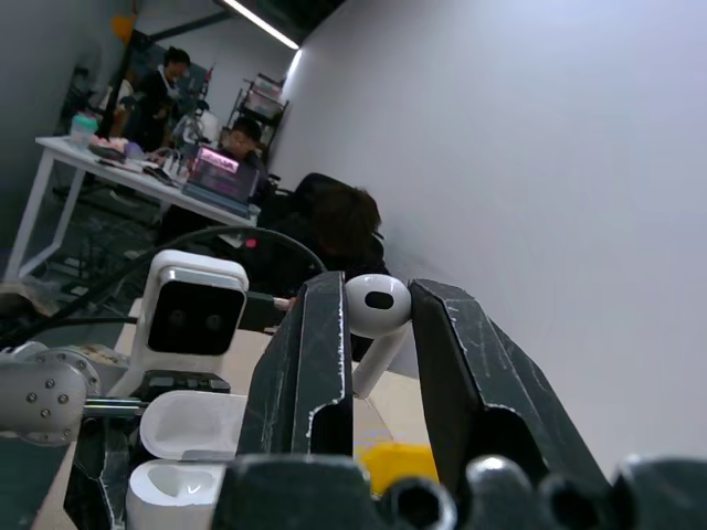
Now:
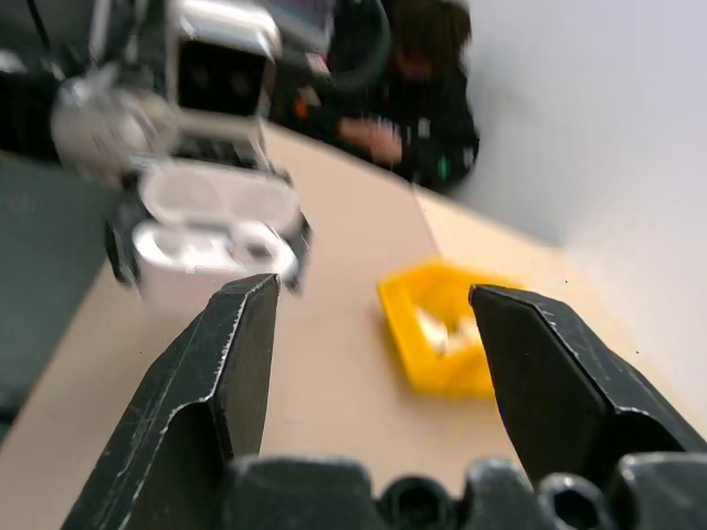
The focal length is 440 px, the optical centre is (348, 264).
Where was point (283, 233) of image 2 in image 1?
hidden
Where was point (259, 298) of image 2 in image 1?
on the gripper
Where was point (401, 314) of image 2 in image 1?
hidden
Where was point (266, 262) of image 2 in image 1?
hidden
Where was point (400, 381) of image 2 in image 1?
out of view
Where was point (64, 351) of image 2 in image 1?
out of view
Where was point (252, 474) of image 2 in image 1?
on the gripper
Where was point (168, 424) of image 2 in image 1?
on the gripper
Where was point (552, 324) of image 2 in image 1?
on the gripper
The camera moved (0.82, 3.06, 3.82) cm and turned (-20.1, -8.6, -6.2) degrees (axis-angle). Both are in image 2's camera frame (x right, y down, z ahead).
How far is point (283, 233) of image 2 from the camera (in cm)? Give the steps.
In image 1: hidden, so can't triangulate
Depth by eye ≈ 15.6 cm
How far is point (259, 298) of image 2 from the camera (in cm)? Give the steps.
In image 1: it moves with the camera, so can't triangulate
Depth by eye ≈ 8.0 cm
